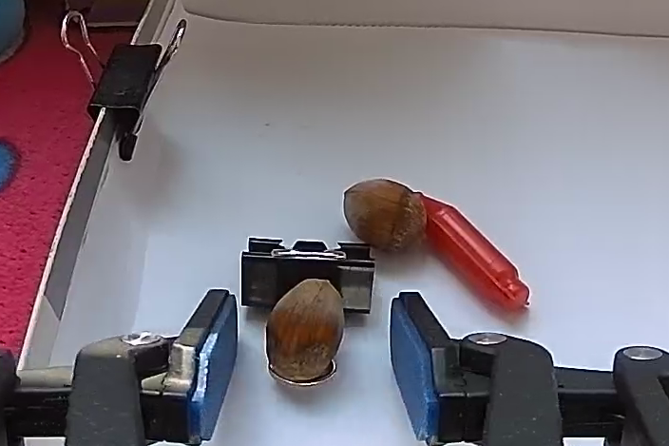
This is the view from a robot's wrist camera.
Look at the brown hazelnut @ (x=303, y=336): is the white cardboard tray @ (x=625, y=126) to its left or its right in the photo? right
Taking the brown hazelnut as the reference, is the white cardboard tray @ (x=625, y=126) farther or closer from the camera's point of view? farther
The black binder clip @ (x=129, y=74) stays put; if you carried the white cardboard tray @ (x=625, y=126) there, would you move it right or left across the image? left
Quick check: is the brown hazelnut too wide for fingers that open to 4cm? No
Down or up in the picture: which way must the black binder clip go to end up at the brown hazelnut? down
Moving the brown hazelnut toward the white cardboard tray @ (x=625, y=126): up or down, as seen in the picture? up
